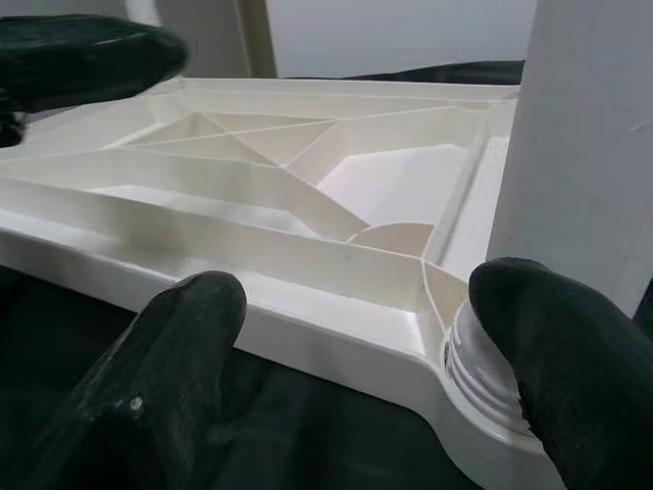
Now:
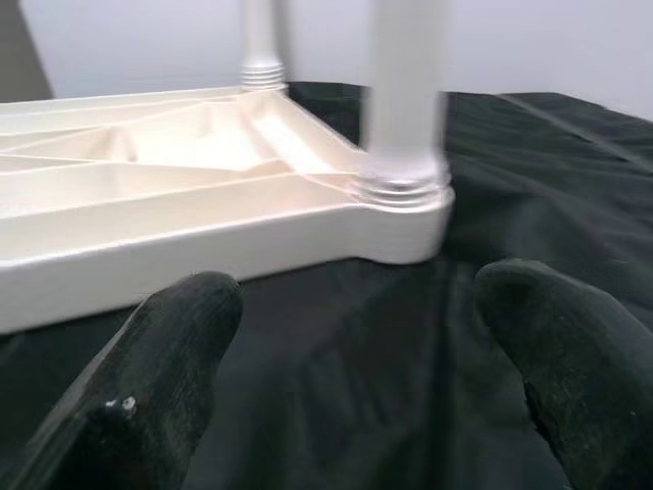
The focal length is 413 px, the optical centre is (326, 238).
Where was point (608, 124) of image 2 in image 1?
out of view
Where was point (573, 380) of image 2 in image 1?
on the gripper
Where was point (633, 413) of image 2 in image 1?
on the gripper
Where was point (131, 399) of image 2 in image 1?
on the gripper
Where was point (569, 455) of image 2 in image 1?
on the gripper
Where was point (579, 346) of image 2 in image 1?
on the gripper
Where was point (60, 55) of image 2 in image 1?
[307, 51]
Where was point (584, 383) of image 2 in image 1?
on the gripper
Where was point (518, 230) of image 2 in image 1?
out of view
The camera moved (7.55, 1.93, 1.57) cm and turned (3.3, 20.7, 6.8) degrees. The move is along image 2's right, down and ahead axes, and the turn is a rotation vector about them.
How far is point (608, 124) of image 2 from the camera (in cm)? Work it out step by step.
Match in image 1: out of view, so can't triangulate
Depth ≈ 43.3 cm
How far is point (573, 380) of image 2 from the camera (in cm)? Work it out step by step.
Match in image 1: it moves with the camera, so can't triangulate
Depth ≈ 6.8 cm
